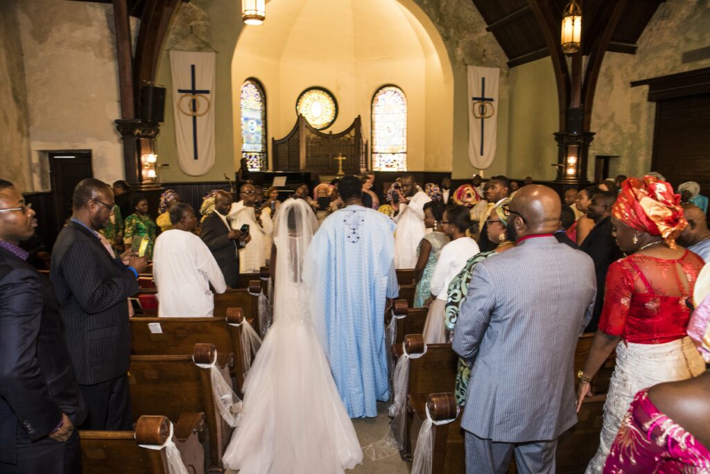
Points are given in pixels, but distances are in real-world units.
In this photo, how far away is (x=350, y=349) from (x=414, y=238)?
2.42m

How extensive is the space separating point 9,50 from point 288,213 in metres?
7.50

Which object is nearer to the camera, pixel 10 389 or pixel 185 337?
pixel 10 389

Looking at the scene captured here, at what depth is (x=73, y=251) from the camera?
2439 millimetres

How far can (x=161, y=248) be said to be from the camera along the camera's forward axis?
11.3ft

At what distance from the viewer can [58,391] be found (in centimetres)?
184

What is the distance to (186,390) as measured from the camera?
2812 millimetres

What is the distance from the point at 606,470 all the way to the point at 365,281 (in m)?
2.42

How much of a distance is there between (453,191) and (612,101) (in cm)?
456

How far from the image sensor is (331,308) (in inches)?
143

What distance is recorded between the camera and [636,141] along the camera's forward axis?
11.3 metres

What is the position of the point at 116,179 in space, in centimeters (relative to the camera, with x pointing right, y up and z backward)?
(-483, 116, -945)

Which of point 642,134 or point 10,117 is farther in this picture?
point 642,134

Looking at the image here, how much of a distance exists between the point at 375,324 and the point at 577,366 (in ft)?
4.76

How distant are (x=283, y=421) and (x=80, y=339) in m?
1.29

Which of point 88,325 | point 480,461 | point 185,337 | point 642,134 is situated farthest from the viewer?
point 642,134

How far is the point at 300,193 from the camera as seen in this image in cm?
791

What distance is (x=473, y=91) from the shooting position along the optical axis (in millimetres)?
13398

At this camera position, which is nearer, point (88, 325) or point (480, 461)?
point (480, 461)

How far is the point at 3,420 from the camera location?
1714 millimetres

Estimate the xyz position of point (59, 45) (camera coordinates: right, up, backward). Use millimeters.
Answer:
(-5606, 3635, -8828)

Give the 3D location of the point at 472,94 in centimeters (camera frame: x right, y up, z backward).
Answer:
(339, 411, -1342)

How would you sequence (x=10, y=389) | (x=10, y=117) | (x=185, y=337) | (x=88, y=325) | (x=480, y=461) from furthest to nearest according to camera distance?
(x=10, y=117)
(x=185, y=337)
(x=88, y=325)
(x=480, y=461)
(x=10, y=389)
